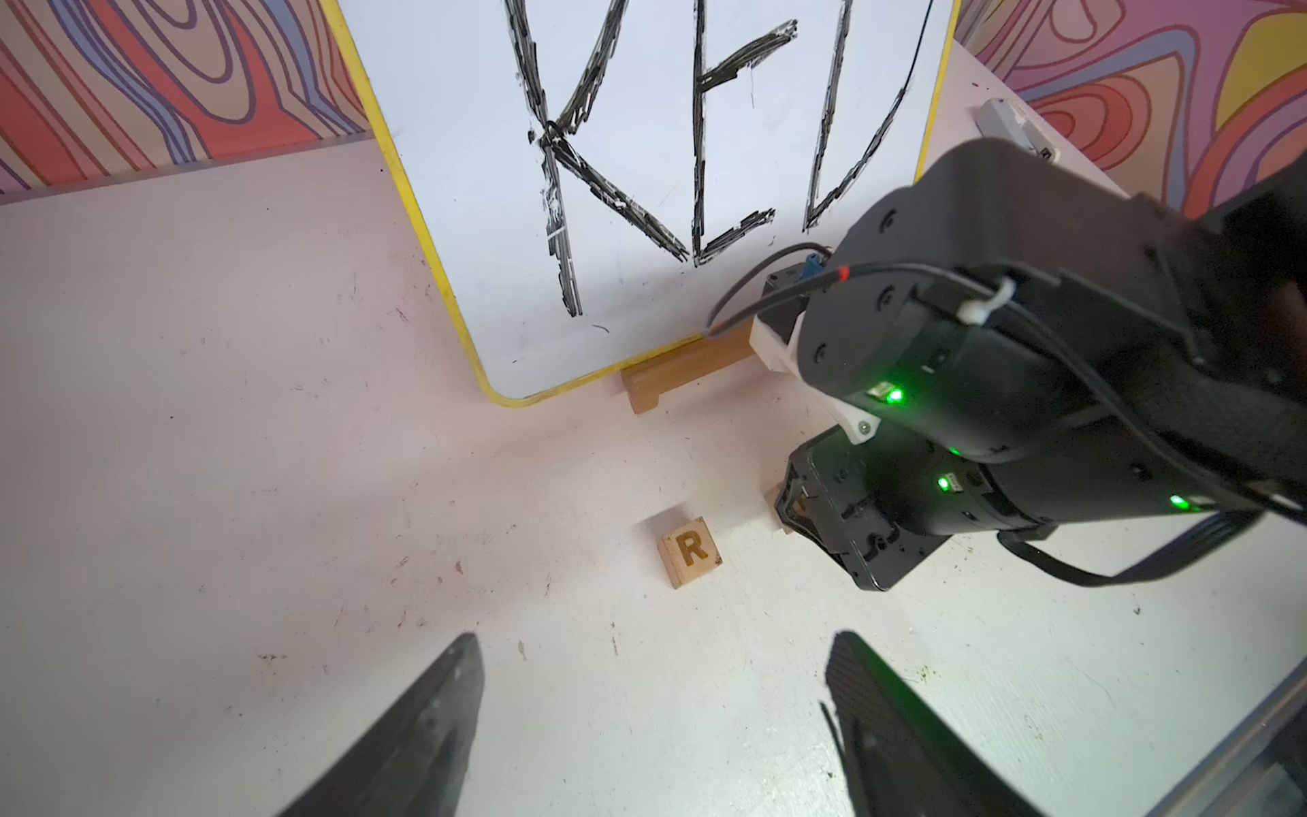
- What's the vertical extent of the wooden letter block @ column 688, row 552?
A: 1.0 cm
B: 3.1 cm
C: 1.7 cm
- B: 3.1 cm
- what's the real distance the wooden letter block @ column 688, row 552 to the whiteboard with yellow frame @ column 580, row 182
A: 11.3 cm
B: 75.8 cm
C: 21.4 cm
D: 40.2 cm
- C: 21.4 cm
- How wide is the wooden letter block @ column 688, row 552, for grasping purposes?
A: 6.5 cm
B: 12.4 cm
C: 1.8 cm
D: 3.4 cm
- D: 3.4 cm
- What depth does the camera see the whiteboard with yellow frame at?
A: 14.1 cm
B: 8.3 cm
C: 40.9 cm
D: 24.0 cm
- D: 24.0 cm
